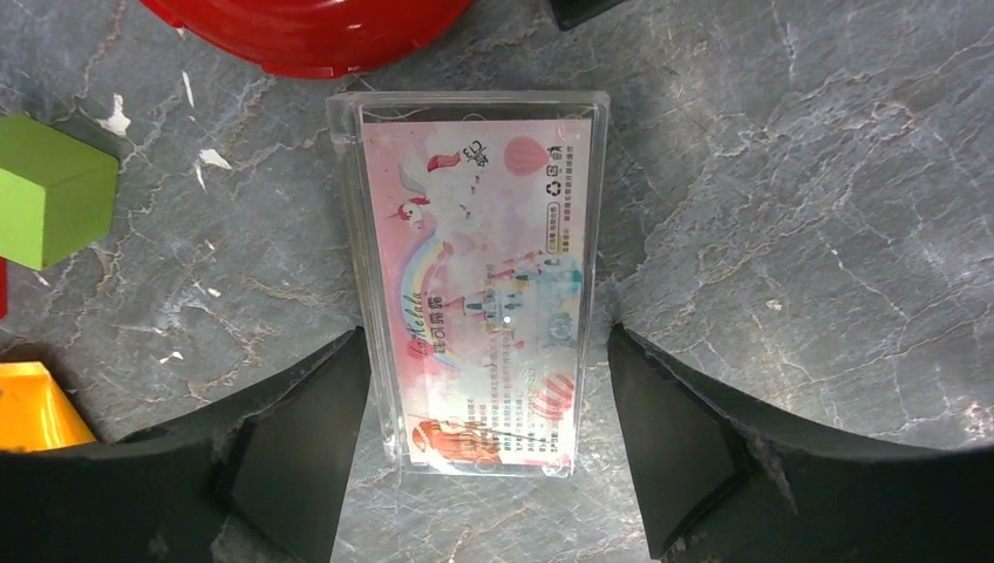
**Question:** For someone looking through this camera's viewfinder, is the lime-green cube at pixel 53,188 on their left or right?
1) left
2) right
**Answer:** 1)

**Question:** Reading this photo right to left, which comes first, the flat pink sachet at pixel 481,282 or the lime-green cube at pixel 53,188?
1) the flat pink sachet
2) the lime-green cube
**Answer:** 1)

